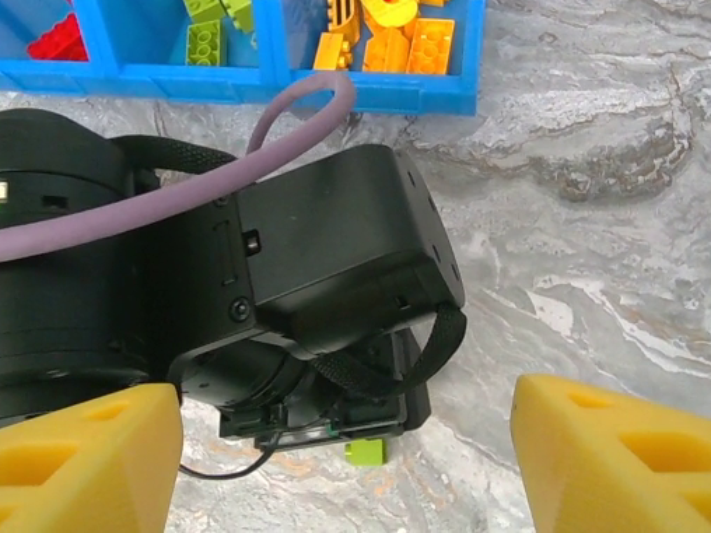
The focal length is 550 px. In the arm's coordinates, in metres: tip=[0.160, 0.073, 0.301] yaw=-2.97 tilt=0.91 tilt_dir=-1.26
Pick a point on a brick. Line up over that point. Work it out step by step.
Brick: pixel (365, 453)
Where the gripper would land: (429, 447)
Gap right in the picture ≈ -0.038 m
Gap up in the picture ≈ -0.004 m
Picture right, in the arm's axes = (cos(yaw), sin(yaw)) = (cos(-2.97), sin(-2.97)) = (-0.985, -0.171)
Picture up, in the arm's axes = (-sin(yaw), cos(yaw)) = (0.171, -0.985)
Move = gap right × picture right + gap up × picture up = -0.038 × (-0.985, -0.171) + (-0.004) × (0.171, -0.985) = (0.037, 0.010) m
Goal = tip + move = (0.160, 0.073) + (0.037, 0.010) = (0.197, 0.083) m
Length of the move = √(0.037² + 0.010²) = 0.038 m
Lined up to begin with (within 0.02 m)? 0.038 ≥ 0.02, so no
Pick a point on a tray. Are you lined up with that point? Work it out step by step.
Tray: pixel (221, 81)
Where the gripper would land: (429, 447)
Gap right in the picture ≈ -0.137 m
Gap up in the picture ≈ 0.267 m
Picture right, in the arm's axes = (cos(yaw), sin(yaw)) = (cos(-2.97), sin(-2.97)) = (-0.985, -0.171)
Picture up, in the arm's axes = (-sin(yaw), cos(yaw)) = (0.171, -0.985)
Move = gap right × picture right + gap up × picture up = -0.137 × (-0.985, -0.171) + 0.267 × (0.171, -0.985) = (0.181, -0.240) m
Goal = tip + move = (0.160, 0.073) + (0.181, -0.240) = (0.341, -0.167) m
Length of the move = √(0.181² + (-0.240)²) = 0.301 m
Lined up (within 0.02 m)? 0.301 ≥ 0.02, so no
